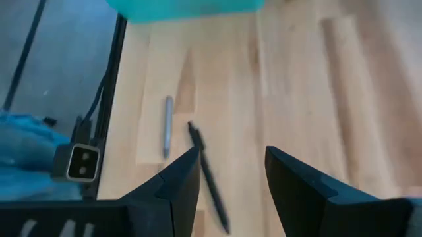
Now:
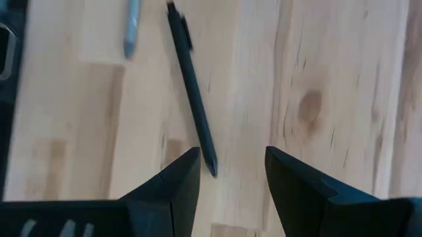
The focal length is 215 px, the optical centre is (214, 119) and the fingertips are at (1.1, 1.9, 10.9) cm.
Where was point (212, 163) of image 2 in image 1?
[226, 223]
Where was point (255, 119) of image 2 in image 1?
[250, 183]
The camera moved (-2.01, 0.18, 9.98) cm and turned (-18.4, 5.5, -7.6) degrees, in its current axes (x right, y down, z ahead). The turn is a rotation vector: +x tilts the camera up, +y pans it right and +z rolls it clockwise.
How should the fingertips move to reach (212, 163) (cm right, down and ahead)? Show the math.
Match in image 1: (226, 223)
Lens distortion: small, but the parallax is too slight for a reliable depth
Depth ≈ 16.8 cm
Right of the camera = (x - centre x) · depth / focal length = (212 - 214) · 16.8 / 215 = -0.2 cm
Down from the camera = (y - centre y) · depth / focal length = (163 - 119) · 16.8 / 215 = 3.4 cm
From the fingertips = (right, down, depth) - fingertips = (-0.2, 3.4, 16.8) - (1.1, 1.9, 10.9) = (-1.3, 1.5, 5.9) cm
If I closed now, would that point be between the fingertips? no
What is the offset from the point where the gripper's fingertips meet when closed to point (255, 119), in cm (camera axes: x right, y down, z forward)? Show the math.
Match in image 1: (250, 183)
Lens distortion: small
Corrected for the turn = (250, 183) rotated by (18.4, -5.5, 7.6) degrees = (224, 115)
Shift in x = 224 - 255 = -31 px
Pixels from centre = 224 - 214 = 10 px
Depth = (focal length · move right - pixels from centre · move ahead) / shift = (215 · (-2.01) - 10 · 9.98) / (-31) = (-432.15 - 99.8) / (-31) = -531.95 / (-31) = 17.2 cm
Right of the camera = (x - centre x) · depth / focal length = (255 - 214) · 17.2 / 215 = 3.3 cm
Down from the camera = (y - centre y) · depth / focal length = (119 - 119) · 17.2 / 215 = 0.0 cm
From the fingertips = (right, down, depth) - fingertips = (3.3, 0.0, 17.2) - (1.1, 1.9, 10.9) = (2.2, -1.9, 6.3) cm
If I closed now, would that point be between the fingertips? no
